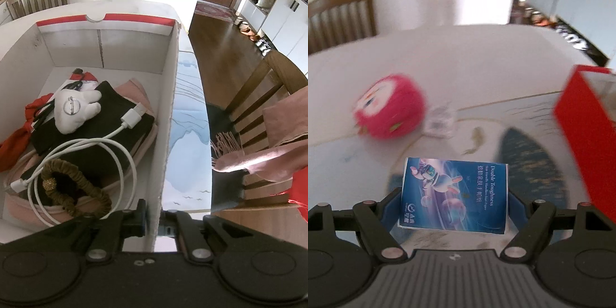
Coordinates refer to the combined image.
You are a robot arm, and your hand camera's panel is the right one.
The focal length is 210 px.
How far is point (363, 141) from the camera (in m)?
0.294
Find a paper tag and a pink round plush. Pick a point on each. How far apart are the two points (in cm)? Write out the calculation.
Paper tag: pixel (441, 123), depth ≈ 30.2 cm
Pink round plush: pixel (390, 105), depth ≈ 23.6 cm
Gap across the image ≈ 5.7 cm
Depth gap = 30.2 - 23.6 = 6.6 cm
Straight-line distance = sqrt(gap across the image^2 + depth gap^2) = sqrt(5.7^2 + 6.6^2) = 8.7 cm
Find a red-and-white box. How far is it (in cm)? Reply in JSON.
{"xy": [605, 156], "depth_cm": 21.5}
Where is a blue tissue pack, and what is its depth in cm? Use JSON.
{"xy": [455, 195], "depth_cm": 13.1}
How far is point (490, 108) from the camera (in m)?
0.338
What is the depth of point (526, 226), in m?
0.074
